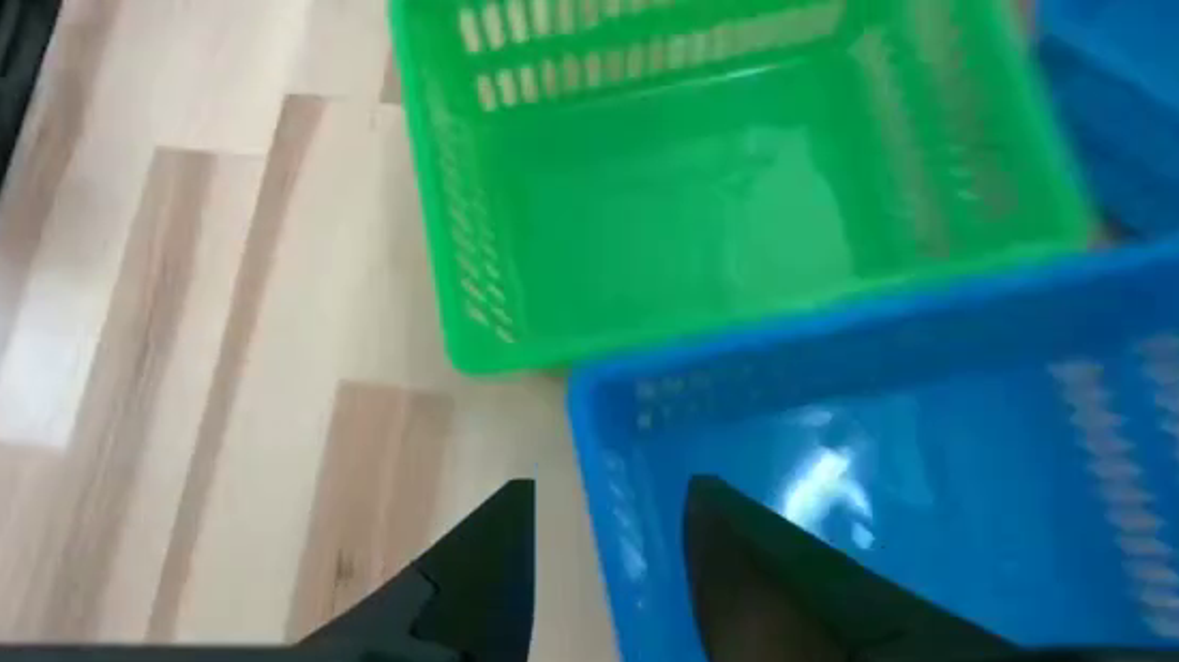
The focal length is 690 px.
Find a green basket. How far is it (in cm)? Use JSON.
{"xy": [712, 163], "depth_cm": 24.1}
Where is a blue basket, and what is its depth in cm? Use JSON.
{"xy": [974, 425], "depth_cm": 21.5}
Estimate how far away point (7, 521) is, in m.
0.236
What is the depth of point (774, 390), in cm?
20.3
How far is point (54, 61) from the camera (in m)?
0.278
